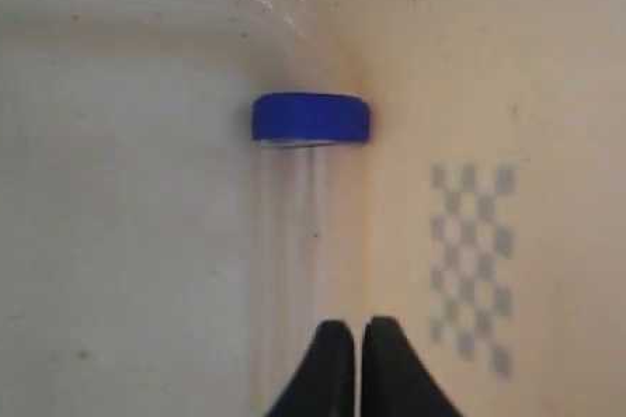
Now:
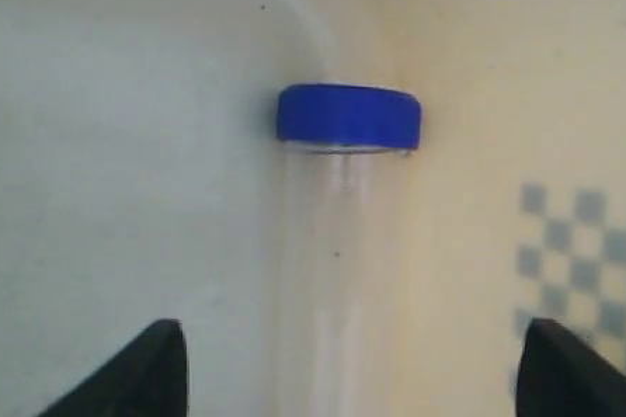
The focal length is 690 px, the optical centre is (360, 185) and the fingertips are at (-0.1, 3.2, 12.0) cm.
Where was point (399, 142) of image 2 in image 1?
[346, 136]
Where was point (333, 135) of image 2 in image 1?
[296, 134]
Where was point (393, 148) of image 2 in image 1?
[342, 141]
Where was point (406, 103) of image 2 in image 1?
[353, 104]
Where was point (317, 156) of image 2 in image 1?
[287, 150]
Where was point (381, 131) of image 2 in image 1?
[331, 128]
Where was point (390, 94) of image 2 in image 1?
[339, 98]
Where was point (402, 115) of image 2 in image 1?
[349, 114]
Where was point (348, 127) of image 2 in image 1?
[307, 126]
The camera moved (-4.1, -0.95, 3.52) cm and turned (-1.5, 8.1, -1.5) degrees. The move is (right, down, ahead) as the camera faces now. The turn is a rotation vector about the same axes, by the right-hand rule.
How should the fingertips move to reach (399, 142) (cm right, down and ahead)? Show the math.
Match in image 1: (346, 136)
Lens distortion: small
With the camera's turn undone = (346, 136) rotated by (1.5, -8.1, 1.5) degrees = (249, 115)
Disparity in x = 249 − 399 = -150 px
Pixels from centre = 249 − 360 = -111 px
Depth = (focal length × move right − pixels from centre × move ahead) / disparity = (690 × (-4.1) − (-111) × 3.52) / (-150) = (-2829 − (-390.72)) / (-150) = -2438.28 / (-150) = 16.3 cm
Right of the camera = (x − centre x) × depth / focal length = (399 − 360) × 16.3 / 690 = 0.9 cm
Down from the camera = (y − centre y) × depth / focal length = (142 − 185) × 16.3 / 690 = -1.0 cm
From the fingertips = (right, down, depth) − fingertips = (0.9, -1.0, 16.3) − (-0.1, 3.2, 12.0) = (1.0, -4.2, 4.3) cm
Is that point where the fingertips would close? no
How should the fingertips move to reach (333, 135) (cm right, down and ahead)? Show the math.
Match in image 1: (296, 134)
Lens distortion: small
With the camera's turn undone = (296, 134) rotated by (1.5, -8.1, 1.5) degrees = (197, 111)
Disparity in x = 197 − 333 = -136 px
Pixels from centre = 197 − 360 = -163 px
Depth = (focal length × move right − pixels from centre × move ahead) / disparity = (690 × (-4.1) − (-163) × 3.52) / (-136) = (-2829 − (-573.76)) / (-136) = -2255.24 / (-136) = 16.6 cm
Right of the camera = (x − centre x) × depth / focal length = (333 − 360) × 16.6 / 690 = -0.6 cm
Down from the camera = (y − centre y) × depth / focal length = (135 − 185) × 16.6 / 690 = -1.2 cm
From the fingertips = (right, down, depth) − fingertips = (-0.6, -1.2, 16.6) − (-0.1, 3.2, 12.0) = (-0.5, -4.4, 4.6) cm
Is that point where the fingertips would close? no
